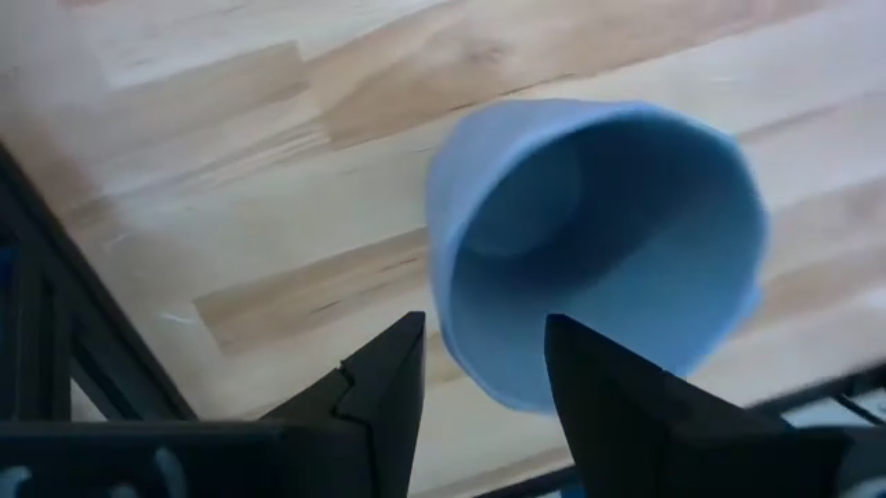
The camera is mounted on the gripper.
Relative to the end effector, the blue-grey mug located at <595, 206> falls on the right.
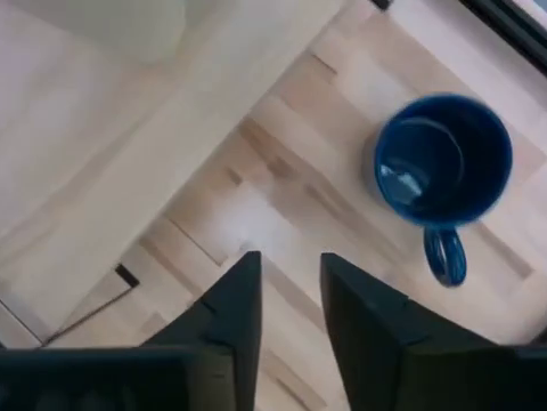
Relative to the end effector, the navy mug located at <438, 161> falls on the right.
